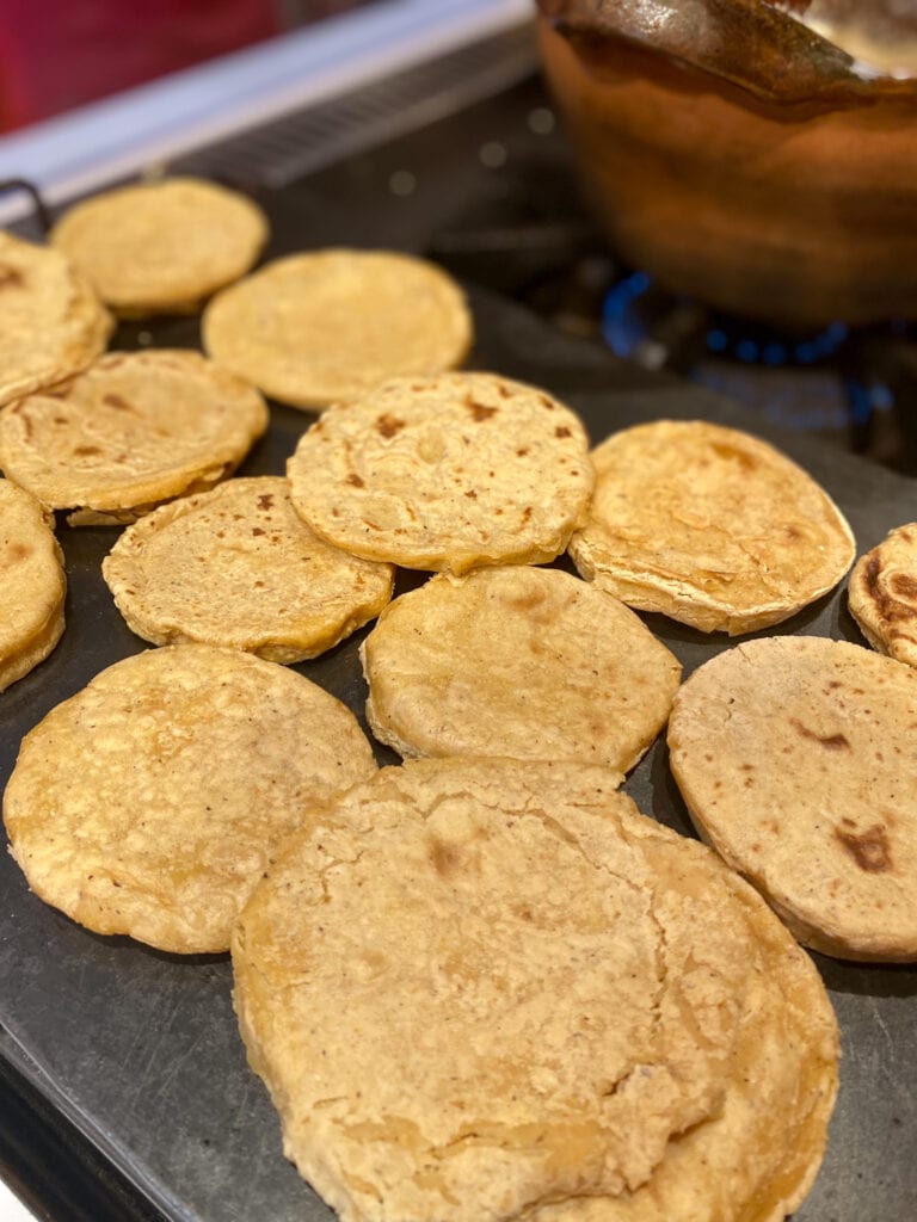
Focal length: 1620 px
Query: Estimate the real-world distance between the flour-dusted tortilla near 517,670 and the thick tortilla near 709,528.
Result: That's roughly 108mm.
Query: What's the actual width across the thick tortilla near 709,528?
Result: About 103mm, judging by the image.
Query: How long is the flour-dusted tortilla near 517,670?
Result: Somewhere around 115mm.
